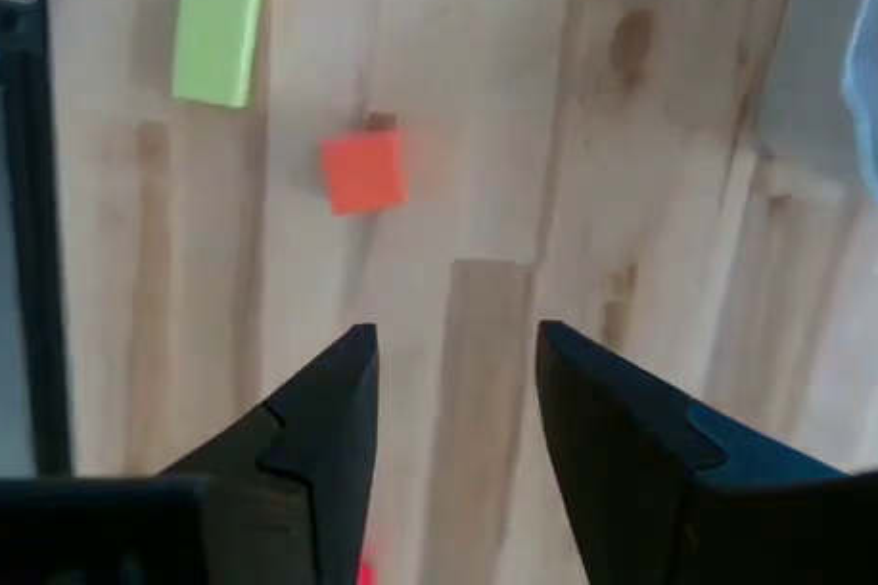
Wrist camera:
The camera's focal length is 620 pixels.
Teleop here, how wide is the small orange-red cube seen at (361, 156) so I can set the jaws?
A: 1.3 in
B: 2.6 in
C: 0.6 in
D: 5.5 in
A
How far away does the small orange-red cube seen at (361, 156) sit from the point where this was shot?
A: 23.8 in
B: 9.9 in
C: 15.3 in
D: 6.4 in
B
